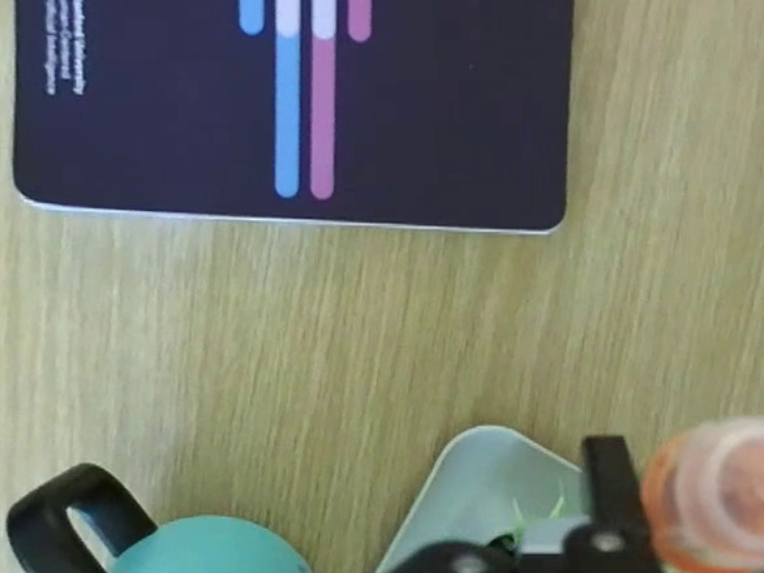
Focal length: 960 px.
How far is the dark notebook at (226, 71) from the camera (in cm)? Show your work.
Real size ≈ 20.7 cm
Endpoints: (16, 70), (569, 73)
Apparent size = √((569 − 16)² + (73 − 70)²) = 553 px
Distance from the camera = focal length × real size ÷ apparent size = 960 × 20.7 ÷ 553 = 35.9 cm
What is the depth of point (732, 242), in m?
0.41
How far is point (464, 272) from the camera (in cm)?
39.1
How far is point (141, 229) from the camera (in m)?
0.37
